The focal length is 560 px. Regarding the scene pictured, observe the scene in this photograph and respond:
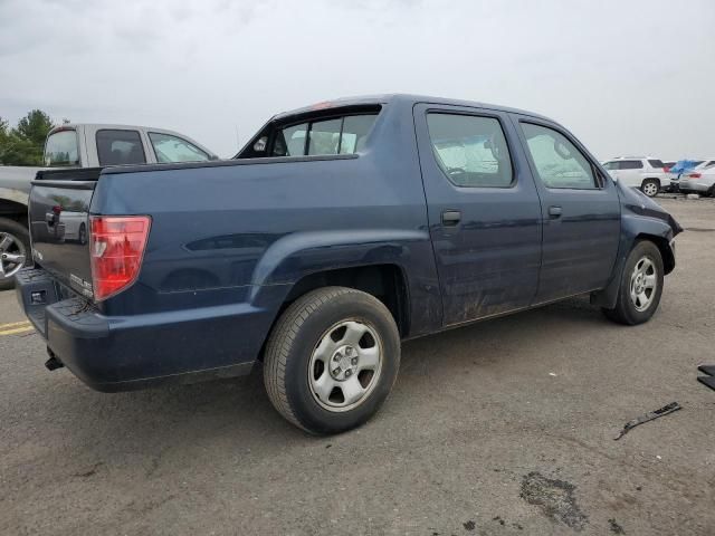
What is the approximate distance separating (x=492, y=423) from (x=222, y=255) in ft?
5.44

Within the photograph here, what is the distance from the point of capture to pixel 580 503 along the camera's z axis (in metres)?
2.29

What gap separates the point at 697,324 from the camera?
188 inches

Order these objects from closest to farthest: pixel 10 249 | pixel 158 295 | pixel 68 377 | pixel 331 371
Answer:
pixel 158 295, pixel 331 371, pixel 68 377, pixel 10 249

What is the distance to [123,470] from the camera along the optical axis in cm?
260

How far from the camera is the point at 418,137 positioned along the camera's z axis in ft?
10.2

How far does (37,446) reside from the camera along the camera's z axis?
2824mm

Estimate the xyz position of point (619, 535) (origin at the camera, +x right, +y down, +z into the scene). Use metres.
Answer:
(0.97, 1.00, 2.10)

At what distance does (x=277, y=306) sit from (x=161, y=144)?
5.29 metres

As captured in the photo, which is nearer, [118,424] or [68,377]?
[118,424]

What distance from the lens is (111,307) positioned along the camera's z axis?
2275mm

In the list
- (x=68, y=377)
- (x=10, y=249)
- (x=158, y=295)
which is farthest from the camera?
(x=10, y=249)

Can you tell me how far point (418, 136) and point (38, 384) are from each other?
2825mm

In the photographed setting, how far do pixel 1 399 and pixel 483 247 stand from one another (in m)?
3.00

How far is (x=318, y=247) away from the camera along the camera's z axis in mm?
2617

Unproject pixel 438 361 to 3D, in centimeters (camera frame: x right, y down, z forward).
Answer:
(57, 65, 395)

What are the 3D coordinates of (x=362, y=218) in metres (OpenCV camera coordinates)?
(0.02, -0.24, 2.78)

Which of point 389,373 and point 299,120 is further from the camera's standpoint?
point 299,120

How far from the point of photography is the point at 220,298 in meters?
2.43

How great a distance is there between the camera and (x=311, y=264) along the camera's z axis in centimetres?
261

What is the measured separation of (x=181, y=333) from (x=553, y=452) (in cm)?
180

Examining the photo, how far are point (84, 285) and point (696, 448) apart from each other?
9.69ft

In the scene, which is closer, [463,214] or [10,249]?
[463,214]
